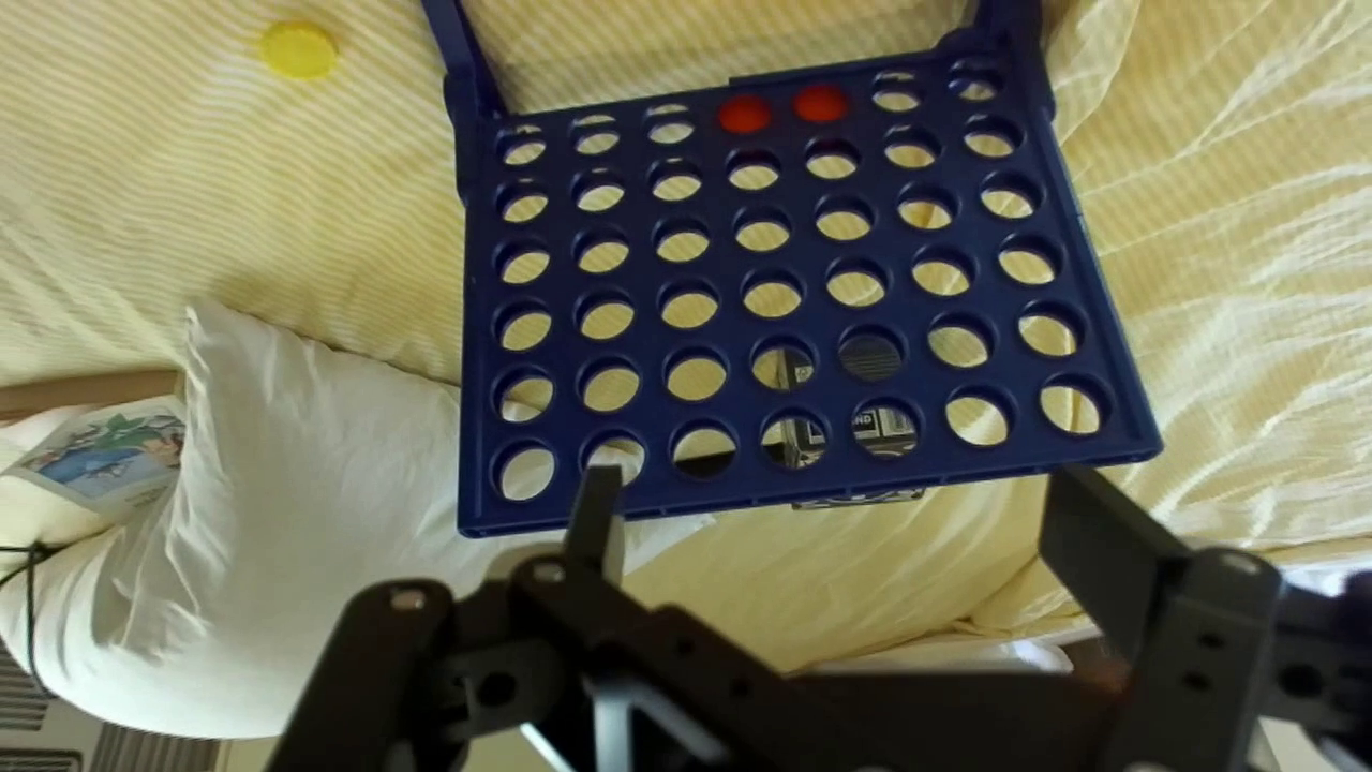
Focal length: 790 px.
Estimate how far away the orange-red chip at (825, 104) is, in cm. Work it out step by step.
Real size ≈ 2.5 cm
Edges: (792, 104), (847, 104)
Size in the image = 847 - 792 = 55 px
Depth = focal length × real size / size in the image = 790 × 2.5 / 55 = 35.9 cm
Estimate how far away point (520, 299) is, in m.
0.34
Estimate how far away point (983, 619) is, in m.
1.35
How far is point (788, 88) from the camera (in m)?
0.38
